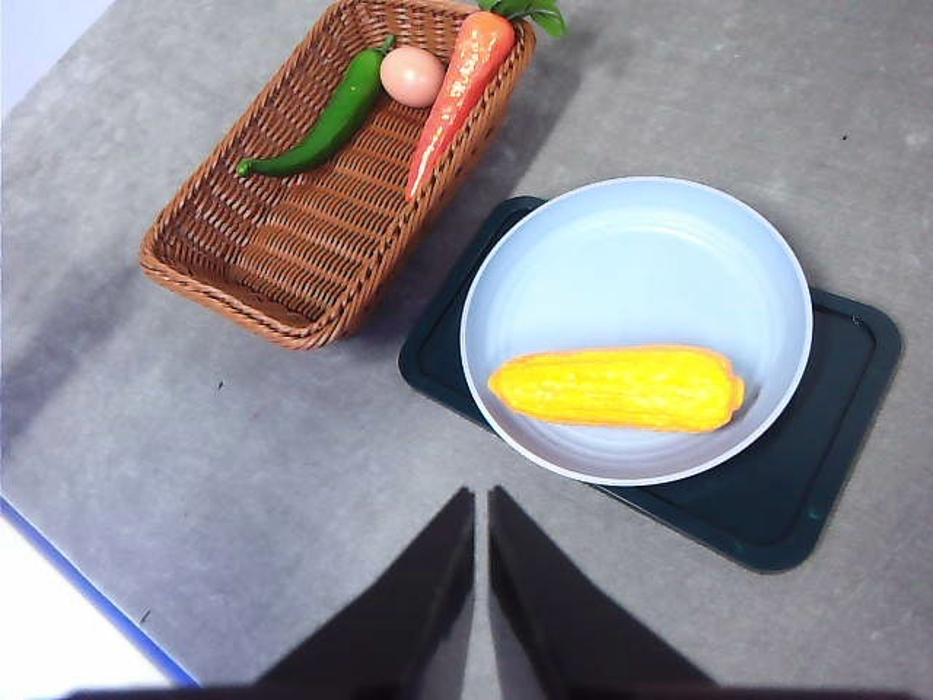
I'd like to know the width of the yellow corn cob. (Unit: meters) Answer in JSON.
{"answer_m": 0.043}

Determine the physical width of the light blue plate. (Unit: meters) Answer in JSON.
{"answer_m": 0.195}

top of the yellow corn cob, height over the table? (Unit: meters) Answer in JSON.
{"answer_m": 0.049}

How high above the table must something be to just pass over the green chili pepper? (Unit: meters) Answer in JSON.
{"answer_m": 0.045}

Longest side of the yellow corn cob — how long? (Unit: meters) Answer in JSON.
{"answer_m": 0.136}

